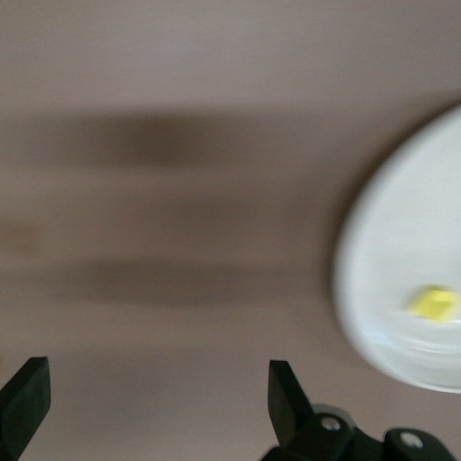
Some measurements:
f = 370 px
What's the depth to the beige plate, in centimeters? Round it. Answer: 23
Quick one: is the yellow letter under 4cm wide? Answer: Yes.
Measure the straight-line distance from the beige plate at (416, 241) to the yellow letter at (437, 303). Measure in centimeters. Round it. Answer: 5
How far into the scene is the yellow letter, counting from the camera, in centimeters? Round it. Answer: 24
